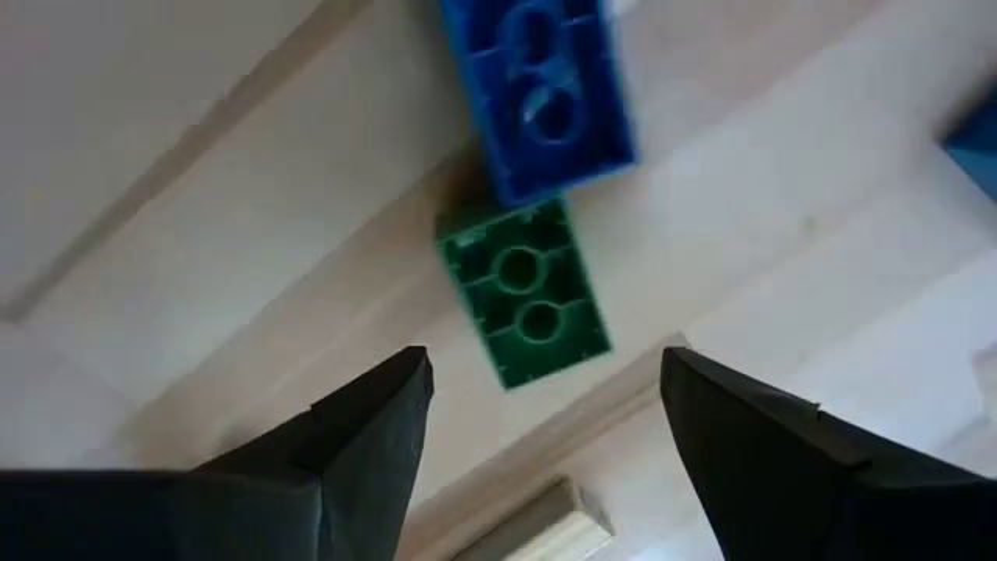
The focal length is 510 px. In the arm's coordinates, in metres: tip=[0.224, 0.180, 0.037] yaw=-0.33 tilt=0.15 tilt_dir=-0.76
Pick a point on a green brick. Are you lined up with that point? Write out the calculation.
Green brick: pixel (522, 296)
Spot straight below the gripper: (537, 326)
Gap right in the image ~ -0.004 m
Gap up in the image ~ 0.008 m
Image right, in the arm's axes = (cos(yaw), sin(yaw)) = (cos(-0.33), sin(-0.33)) = (0.946, -0.324)
Image up, in the arm's axes = (-sin(yaw), cos(yaw)) = (0.324, 0.946)
Move = gap right * image right + gap up * image up = -0.004 * (0.946, -0.324) + 0.008 * (0.324, 0.946) = (-0.001, 0.009) m
New position = tip + move = (0.224, 0.180) + (-0.001, 0.009) = (0.223, 0.189) m
Length of the move = sqrt((-0.001)**2 + 0.009**2) = 0.009 m
Lined up (within 0.02 m)? 0.009 < 0.02, so yes
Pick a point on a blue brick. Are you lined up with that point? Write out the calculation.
Blue brick: pixel (536, 94)
Spot straight below the gripper: (537, 326)
Gap right in the image ~ -0.002 m
Gap up in the image ~ 0.054 m
Image right, in the arm's axes = (cos(yaw), sin(yaw)) = (cos(-0.33), sin(-0.33)) = (0.946, -0.324)
Image up, in the arm's axes = (-sin(yaw), cos(yaw)) = (0.324, 0.946)
Move = gap right * image right + gap up * image up = -0.002 * (0.946, -0.324) + 0.054 * (0.324, 0.946) = (0.016, 0.052) m
New position = tip + move = (0.224, 0.180) + (0.016, 0.052) = (0.240, 0.232) m
Length of the move = sqrt(0.016**2 + 0.052**2) = 0.054 m
Lined up (within 0.02 m)? 0.054 >= 0.02, so no
